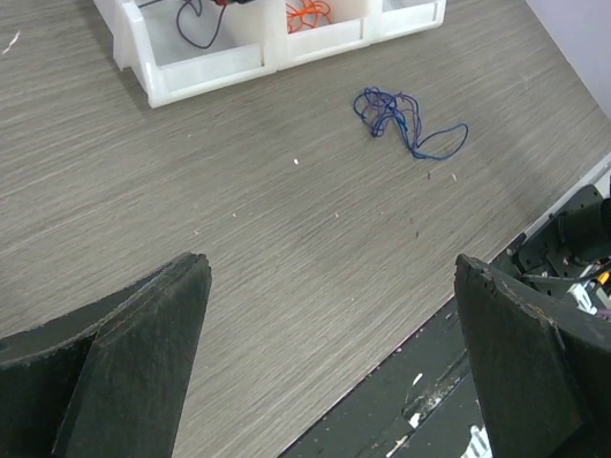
By how much, and which way, is the white tray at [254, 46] off to the side of the gripper (centimetres)?
6.9 centimetres to the left
What is the forward (approach-axis) distance from the jaw tips to the white tray (centimetres)?
27.3 centimetres
